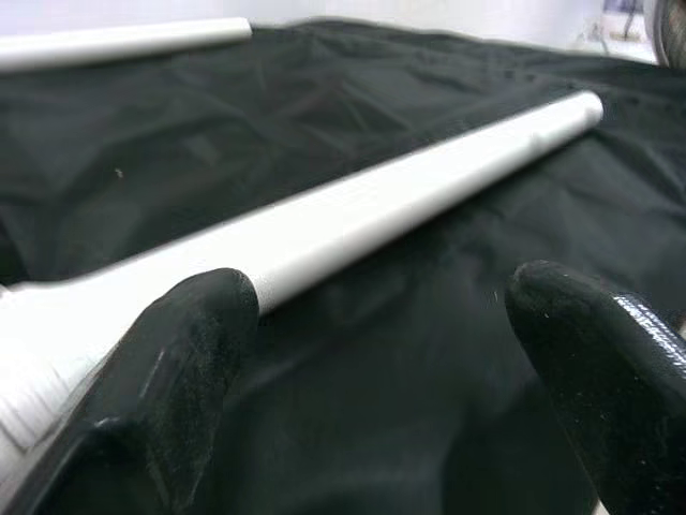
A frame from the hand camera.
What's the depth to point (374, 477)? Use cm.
About 11.2 cm from the camera.
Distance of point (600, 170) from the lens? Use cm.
Somewhere near 24.6 cm.
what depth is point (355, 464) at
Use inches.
Its depth is about 4.5 in.
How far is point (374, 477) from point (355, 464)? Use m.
Roughly 0.006 m in a straight line.
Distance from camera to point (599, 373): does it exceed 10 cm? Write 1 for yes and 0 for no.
0
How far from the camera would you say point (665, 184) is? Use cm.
Somewhere near 23.4 cm.
